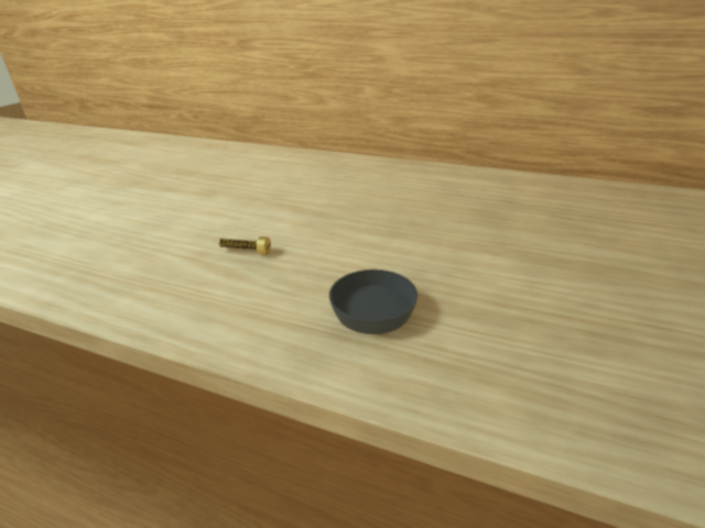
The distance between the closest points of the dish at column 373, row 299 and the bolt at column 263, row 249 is 12.2 cm.
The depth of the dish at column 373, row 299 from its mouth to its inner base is 1.7 cm.
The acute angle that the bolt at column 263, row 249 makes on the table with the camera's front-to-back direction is 78 deg.
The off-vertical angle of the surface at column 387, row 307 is 90 deg.
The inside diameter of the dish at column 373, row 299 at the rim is 8.4 cm.
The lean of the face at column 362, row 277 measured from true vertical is 15 deg.
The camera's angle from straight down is 58 deg.
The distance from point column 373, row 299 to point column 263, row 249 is 16.0 cm.
